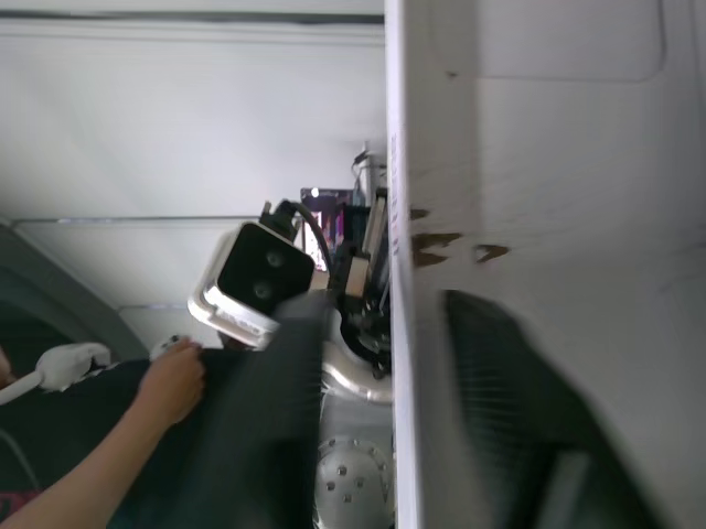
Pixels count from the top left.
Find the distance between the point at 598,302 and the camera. ~11.3 centimetres
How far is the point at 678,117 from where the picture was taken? ~12.2 centimetres
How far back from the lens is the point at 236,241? ~20.7 centimetres
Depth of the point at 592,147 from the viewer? ~11.8 centimetres
